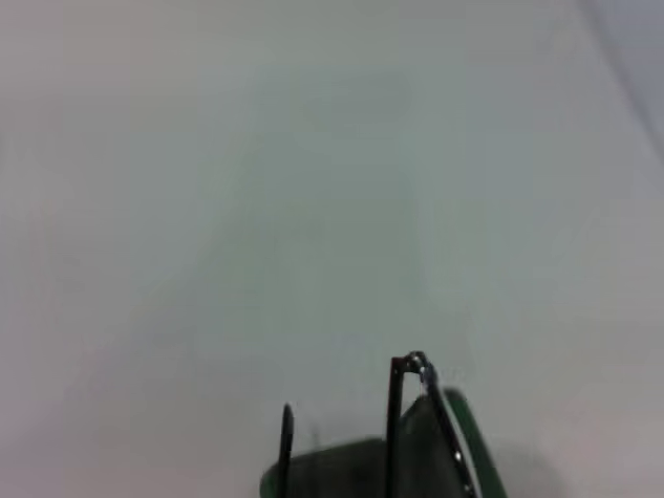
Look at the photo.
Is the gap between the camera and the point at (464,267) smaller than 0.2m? No
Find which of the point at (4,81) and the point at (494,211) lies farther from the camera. The point at (494,211)
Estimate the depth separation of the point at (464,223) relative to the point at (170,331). Roughly 0.081m
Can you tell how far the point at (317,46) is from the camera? Roughly 0.423m
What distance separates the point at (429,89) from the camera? Roughly 0.431m
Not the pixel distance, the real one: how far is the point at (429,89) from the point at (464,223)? Roughly 0.108m
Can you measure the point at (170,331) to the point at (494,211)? Roughly 0.208m
